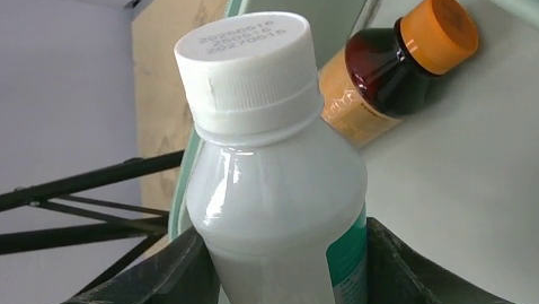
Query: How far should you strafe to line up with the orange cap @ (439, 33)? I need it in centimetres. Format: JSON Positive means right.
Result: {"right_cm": 5.4}
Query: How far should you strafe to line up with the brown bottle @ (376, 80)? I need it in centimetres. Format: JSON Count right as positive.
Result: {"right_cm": 3.4}
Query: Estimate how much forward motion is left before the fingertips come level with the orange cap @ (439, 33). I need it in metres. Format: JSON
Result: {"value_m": 0.063}
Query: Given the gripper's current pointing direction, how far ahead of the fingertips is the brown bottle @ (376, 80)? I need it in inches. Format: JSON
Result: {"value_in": 2.6}
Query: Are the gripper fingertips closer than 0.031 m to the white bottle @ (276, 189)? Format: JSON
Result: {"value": false}
